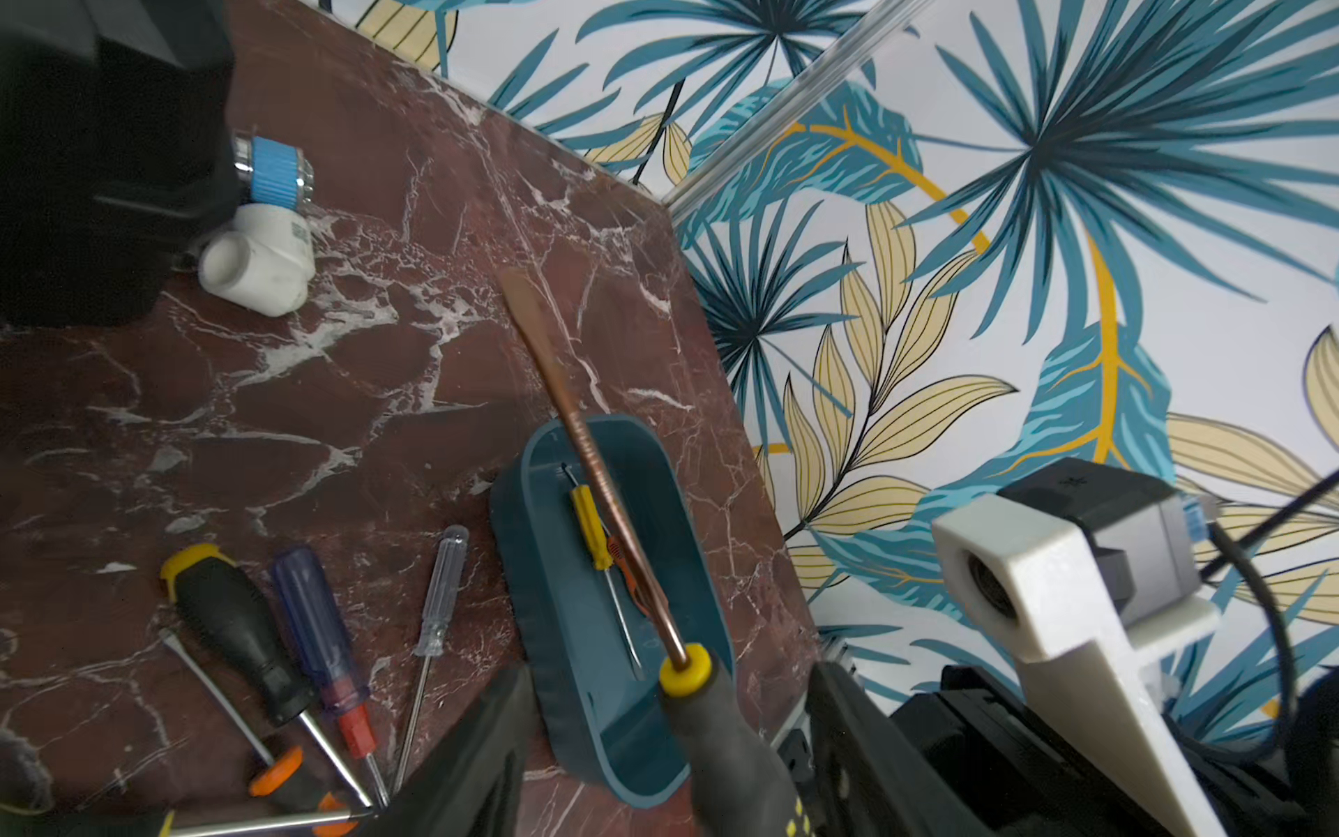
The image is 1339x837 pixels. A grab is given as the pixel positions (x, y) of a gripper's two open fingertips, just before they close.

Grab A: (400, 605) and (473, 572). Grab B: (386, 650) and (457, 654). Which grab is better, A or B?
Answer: B

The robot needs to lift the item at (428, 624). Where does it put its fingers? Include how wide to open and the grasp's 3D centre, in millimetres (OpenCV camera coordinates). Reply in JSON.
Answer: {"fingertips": [[399, 631], [450, 644]], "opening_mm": 32, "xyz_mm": [-147, 126, 283]}

